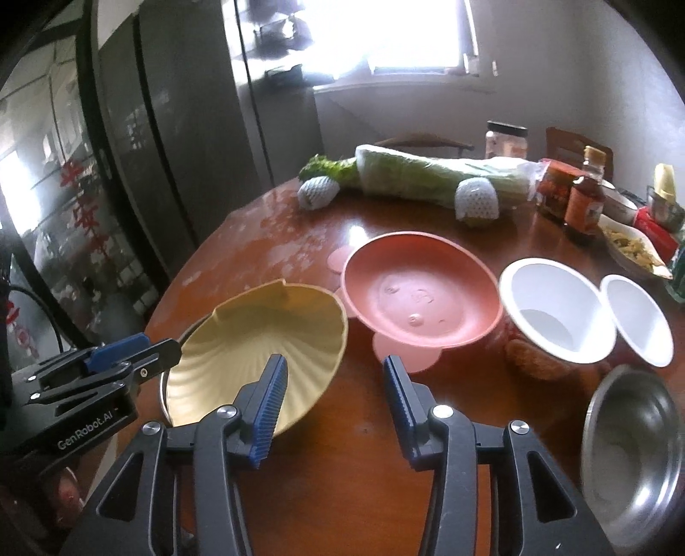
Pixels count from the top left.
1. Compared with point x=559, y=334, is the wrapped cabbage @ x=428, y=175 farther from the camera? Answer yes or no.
yes
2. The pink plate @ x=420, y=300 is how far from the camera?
Maybe 9.3 inches.
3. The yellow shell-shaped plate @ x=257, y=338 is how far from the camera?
Roughly 8.4 inches from the viewpoint.
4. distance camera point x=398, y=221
The depth is 14.0 inches.
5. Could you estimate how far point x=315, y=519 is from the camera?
About 4.5 inches from the camera.
